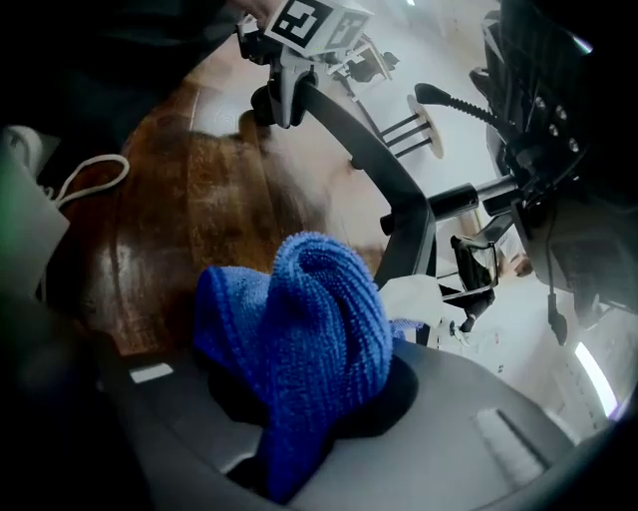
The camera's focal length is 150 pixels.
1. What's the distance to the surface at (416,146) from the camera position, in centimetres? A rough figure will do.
178 cm.
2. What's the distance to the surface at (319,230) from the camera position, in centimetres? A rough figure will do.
25 cm.
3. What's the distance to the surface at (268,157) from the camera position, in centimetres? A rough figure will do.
21 cm.
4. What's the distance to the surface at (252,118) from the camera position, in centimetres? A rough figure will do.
20 cm.
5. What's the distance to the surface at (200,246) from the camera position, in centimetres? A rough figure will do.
12 cm.
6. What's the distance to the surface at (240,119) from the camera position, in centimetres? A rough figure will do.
18 cm.
